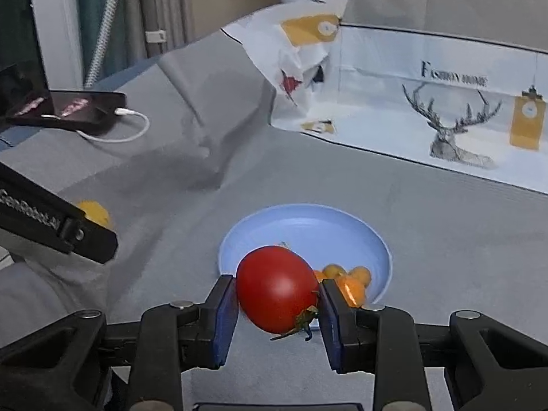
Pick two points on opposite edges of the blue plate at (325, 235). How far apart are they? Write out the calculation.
True size ≈ 19.5 cm
Opposite edges: (230, 231), (392, 264)
Size in pixels = √((392 − 230)² + (264 − 231)²) = 165 px
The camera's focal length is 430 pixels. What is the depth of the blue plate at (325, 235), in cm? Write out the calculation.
Depth = focal length × true size ÷ size in pixels = 430 × 19.5 ÷ 165 = 50.8 cm
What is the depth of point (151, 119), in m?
0.517
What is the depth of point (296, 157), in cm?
70.7
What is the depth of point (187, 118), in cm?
56.0
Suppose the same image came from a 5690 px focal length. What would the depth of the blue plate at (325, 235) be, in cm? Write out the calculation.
Depth = focal length × true size ÷ size in pixels = 5690 × 19.5 ÷ 165 = 672.5 cm
